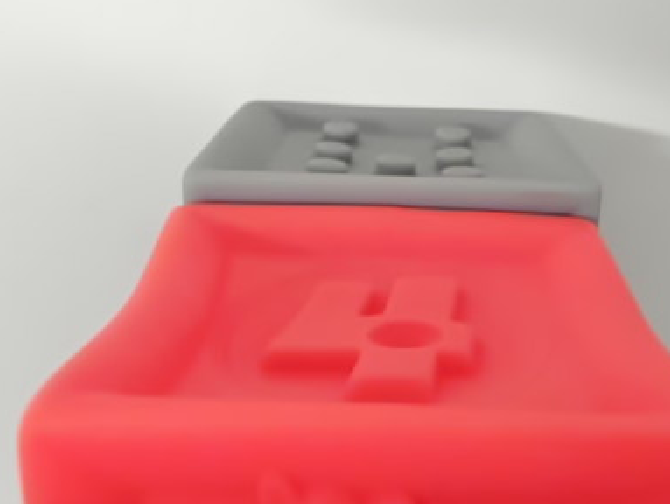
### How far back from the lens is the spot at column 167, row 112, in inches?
6.5 in

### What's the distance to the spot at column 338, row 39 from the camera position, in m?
0.159 m

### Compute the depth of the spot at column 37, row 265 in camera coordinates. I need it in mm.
177 mm

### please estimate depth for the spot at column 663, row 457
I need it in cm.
7.1 cm

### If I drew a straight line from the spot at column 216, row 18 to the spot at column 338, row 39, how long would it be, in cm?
2.2 cm

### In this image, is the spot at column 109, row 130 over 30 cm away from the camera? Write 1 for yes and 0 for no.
0

